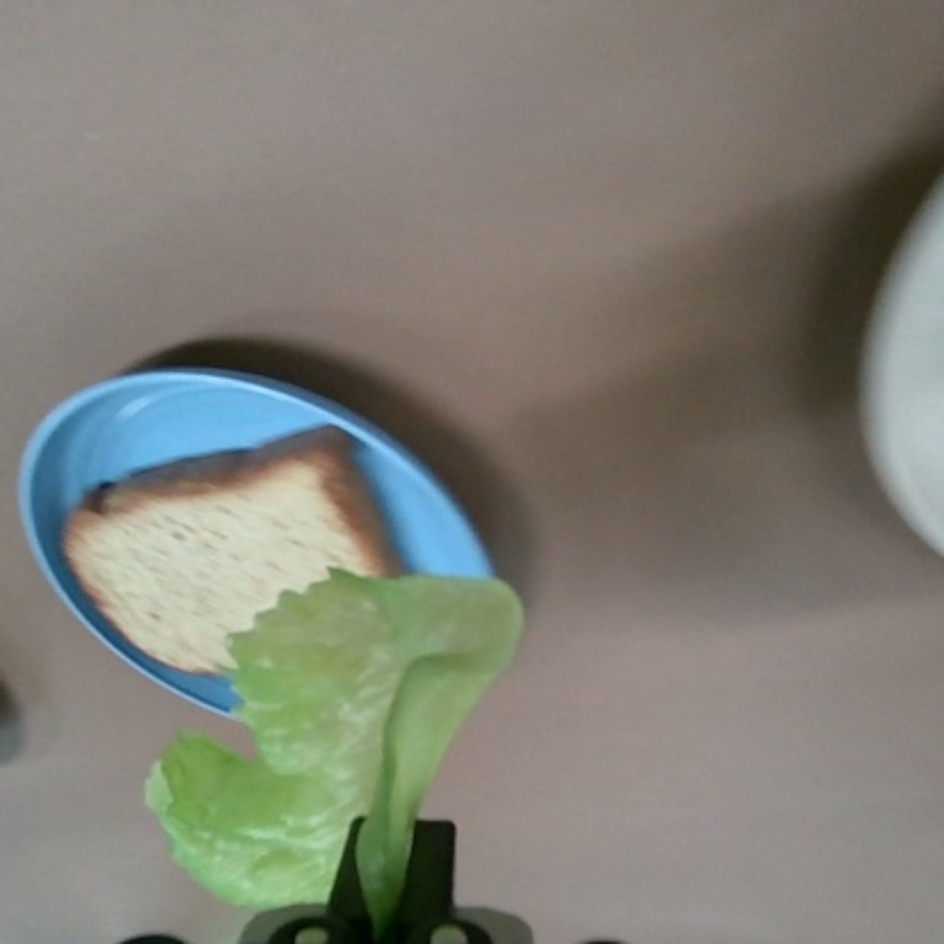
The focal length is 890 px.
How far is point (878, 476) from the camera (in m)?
0.299
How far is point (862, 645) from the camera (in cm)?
35.3
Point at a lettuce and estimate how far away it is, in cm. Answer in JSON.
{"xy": [334, 721], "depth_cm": 14.2}
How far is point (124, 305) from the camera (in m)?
0.313
